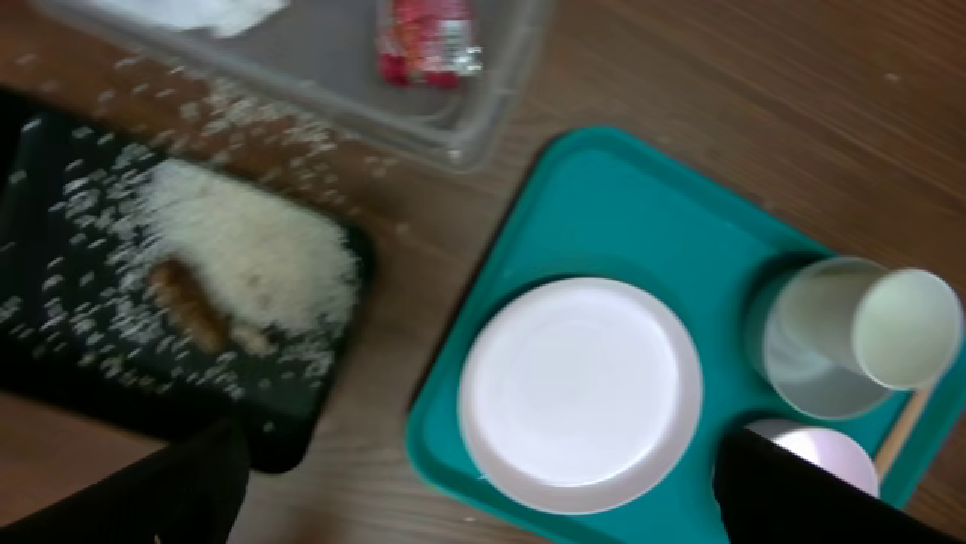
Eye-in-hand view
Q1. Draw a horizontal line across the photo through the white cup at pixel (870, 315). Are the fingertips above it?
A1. No

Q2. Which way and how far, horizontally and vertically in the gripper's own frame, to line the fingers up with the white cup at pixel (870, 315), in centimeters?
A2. Right: 24.5 centimeters, then down: 8.7 centimeters

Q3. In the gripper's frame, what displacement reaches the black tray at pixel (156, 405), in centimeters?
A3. Left: 24.3 centimeters, then down: 17.4 centimeters, then forward: 20.8 centimeters

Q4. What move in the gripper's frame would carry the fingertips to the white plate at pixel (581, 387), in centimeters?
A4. Right: 7.7 centimeters, then down: 17.9 centimeters, then forward: 23.8 centimeters

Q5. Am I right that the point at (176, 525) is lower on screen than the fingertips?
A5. Yes

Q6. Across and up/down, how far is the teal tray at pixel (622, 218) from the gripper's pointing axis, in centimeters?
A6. Right: 10.6 centimeters, then down: 5.6 centimeters

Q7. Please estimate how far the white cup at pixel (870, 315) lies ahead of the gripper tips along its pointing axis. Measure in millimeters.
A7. 195 millimeters

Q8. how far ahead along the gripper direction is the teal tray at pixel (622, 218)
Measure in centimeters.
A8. 28.7 centimeters

